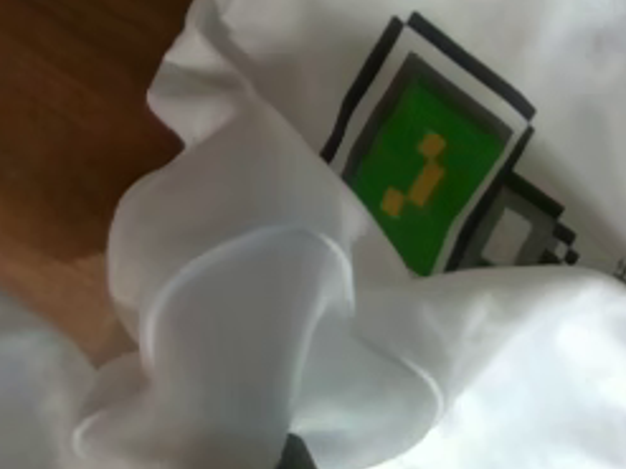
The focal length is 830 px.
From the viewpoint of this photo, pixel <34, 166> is 26.3 cm away.
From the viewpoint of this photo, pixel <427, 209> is 31.5 cm away.
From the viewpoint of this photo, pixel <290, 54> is 28.4 cm away.
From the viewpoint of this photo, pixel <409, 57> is 30.1 cm away.
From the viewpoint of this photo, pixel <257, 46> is 27.8 cm away.
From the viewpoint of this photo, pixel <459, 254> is 32.6 cm away.
